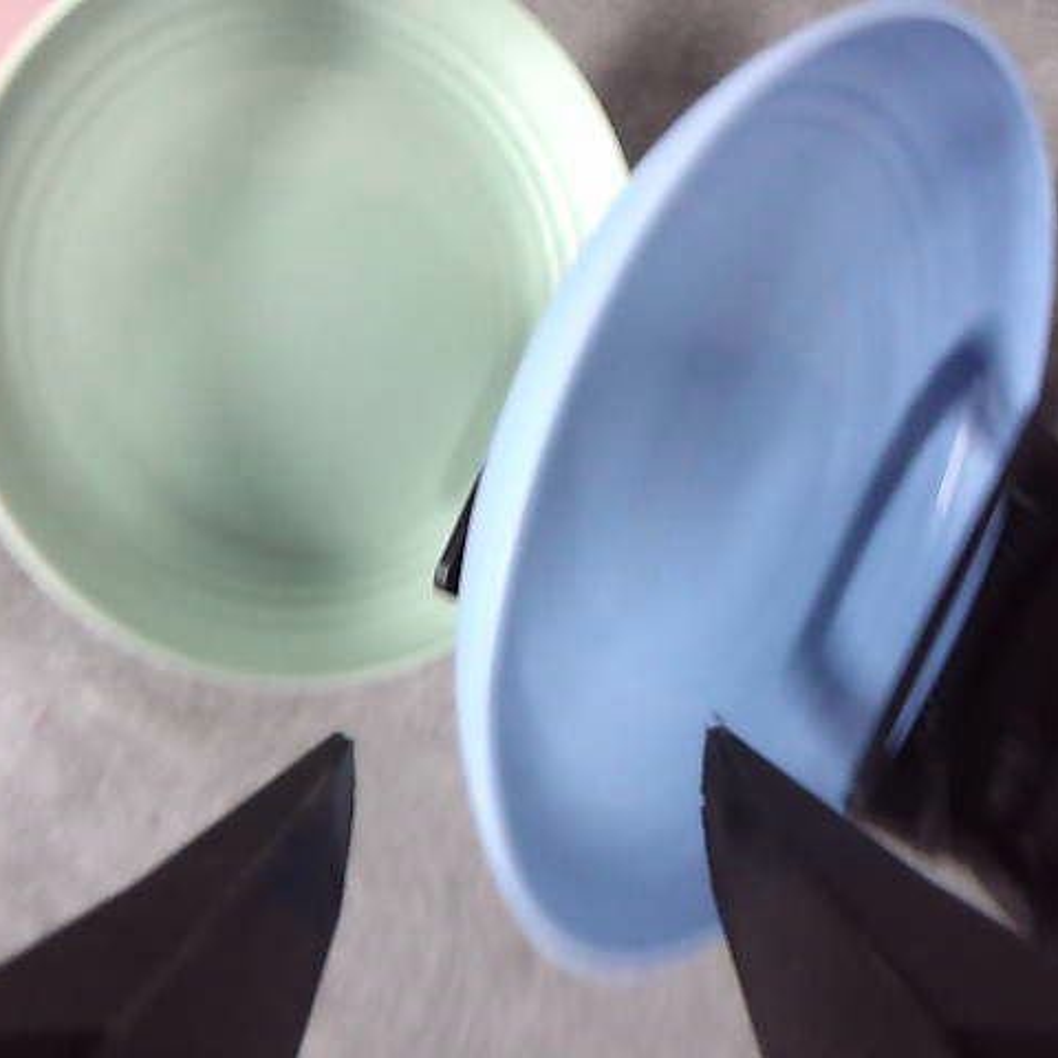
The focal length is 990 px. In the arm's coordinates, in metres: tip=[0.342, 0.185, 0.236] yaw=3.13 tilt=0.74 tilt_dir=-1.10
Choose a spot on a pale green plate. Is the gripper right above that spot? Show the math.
Pale green plate: at (256, 241)
Where the gripper would land: (772, 788)
Offset right in the picture ≈ -0.116 m
Offset up in the picture ≈ 0.145 m
Picture right, in the arm's axes = (cos(yaw), sin(yaw)) = (cos(3.13), sin(3.13)) = (-1.000, 0.012)
Picture up, in the arm's axes = (-sin(yaw), cos(yaw)) = (-0.012, -1.000)
Move = offset right · picture right + offset up · picture up = -0.116 · (-1.000, 0.012) + 0.145 · (-0.012, -1.000) = (0.114, -0.146) m
Goal = tip + move = (0.342, 0.185) + (0.114, -0.146) = (0.456, 0.039) m
Length of the move = √(0.114² + (-0.146)²) = 0.185 m
Lined up (within 0.02 m)? 0.185 ≥ 0.02, so no
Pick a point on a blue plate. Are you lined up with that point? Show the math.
Blue plate: at (776, 395)
Where the gripper would land: (772, 788)
Offset right in the picture ≈ 0.022 m
Offset up in the picture ≈ 0.080 m
Picture right, in the arm's axes = (cos(yaw), sin(yaw)) = (cos(3.13), sin(3.13)) = (-1.000, 0.012)
Picture up, in the arm's axes = (-sin(yaw), cos(yaw)) = (-0.012, -1.000)
Move = offset right · picture right + offset up · picture up = 0.022 · (-1.000, 0.012) + 0.080 · (-0.012, -1.000) = (-0.023, -0.080) m
Goal = tip + move = (0.342, 0.185) + (-0.023, -0.080) = (0.319, 0.105) m
Length of the move = √((-0.023)² + (-0.080)²) = 0.083 m
Lined up (within 0.02 m)? 0.083 ≥ 0.02, so no
